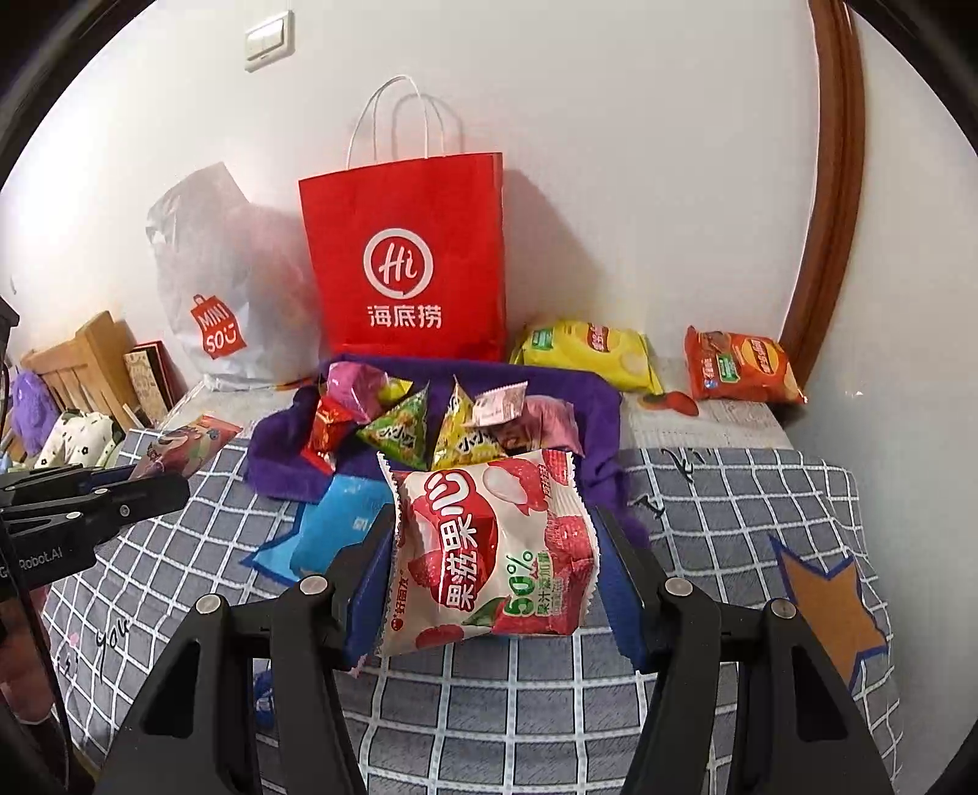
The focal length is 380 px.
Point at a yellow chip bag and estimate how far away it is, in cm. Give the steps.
Position in the image: (616, 354)
Edges: (525, 335), (651, 366)
Apparent size = √((651 − 525)² + (366 − 335)²) = 130 px
True size ≈ 16.4 cm
Depth = focal length × true size / apparent size = 380 × 16.4 / 130 = 47.9 cm
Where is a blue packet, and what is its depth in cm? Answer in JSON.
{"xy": [351, 503], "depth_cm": 24.2}
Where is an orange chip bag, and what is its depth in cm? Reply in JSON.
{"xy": [728, 366], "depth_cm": 43.2}
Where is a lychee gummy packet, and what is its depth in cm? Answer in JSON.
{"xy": [497, 542], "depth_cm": 9.8}
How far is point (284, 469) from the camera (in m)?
0.294
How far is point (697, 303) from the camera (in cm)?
47.4
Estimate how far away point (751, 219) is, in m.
0.380
